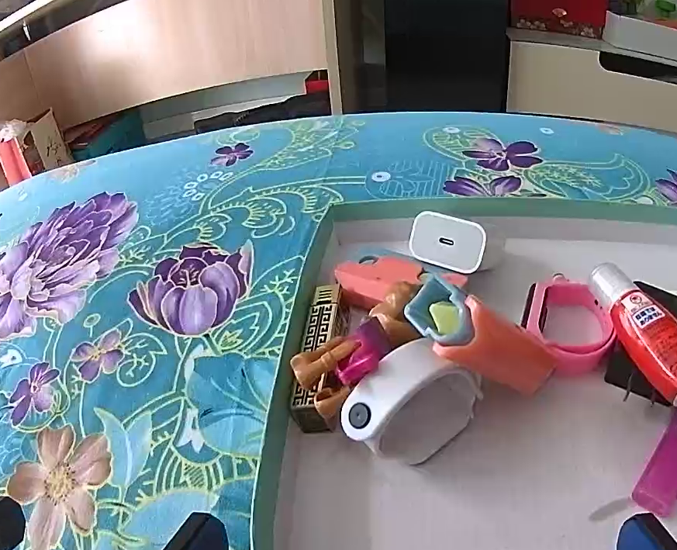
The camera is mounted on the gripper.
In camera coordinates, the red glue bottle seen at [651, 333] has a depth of 16.6 centimetres.
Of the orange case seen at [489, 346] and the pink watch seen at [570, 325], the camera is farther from the pink watch.
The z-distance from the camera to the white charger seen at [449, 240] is 25.1 centimetres.
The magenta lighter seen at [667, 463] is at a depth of 15.3 centimetres.
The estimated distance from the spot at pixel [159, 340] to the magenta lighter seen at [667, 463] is 28.1 centimetres.
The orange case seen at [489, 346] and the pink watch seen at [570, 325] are 10.4 centimetres apart.
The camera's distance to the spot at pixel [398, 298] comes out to 19.6 centimetres.
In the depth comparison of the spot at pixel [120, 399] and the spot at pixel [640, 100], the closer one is the spot at pixel [120, 399].
